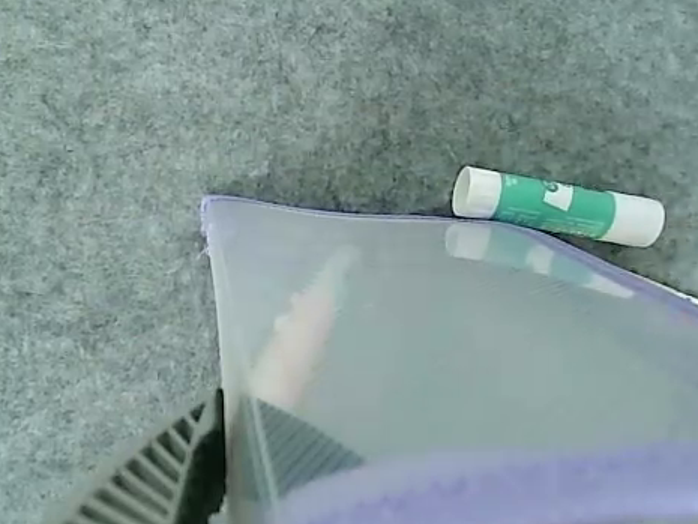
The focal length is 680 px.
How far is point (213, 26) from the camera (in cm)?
27.0
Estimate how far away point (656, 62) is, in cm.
28.8
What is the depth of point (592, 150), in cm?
28.6
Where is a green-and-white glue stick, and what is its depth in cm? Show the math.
Location: (545, 204)
Opposite edges: (454, 189), (662, 226)
Span in the image = sqrt((662 - 454)^2 + (226 - 189)^2) = 211 px
Actual span: about 8.4 cm
Depth = focal length * actual span / span in the image = 680 * 8.4 / 211 = 27.1 cm
